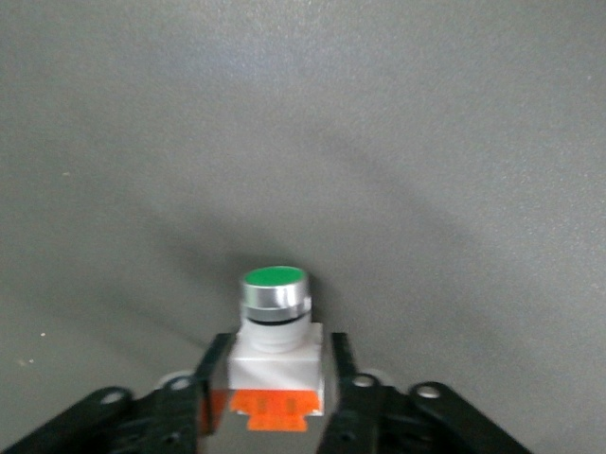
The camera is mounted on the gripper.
In this image, is the point at (x=422, y=160) over 30 centimeters away from the camera? No.
In this image, is the point at (x=405, y=370) over 7 centimeters away from the camera? Yes.
In this image, is the point at (x=429, y=247) over 40 centimeters away from the camera? No.
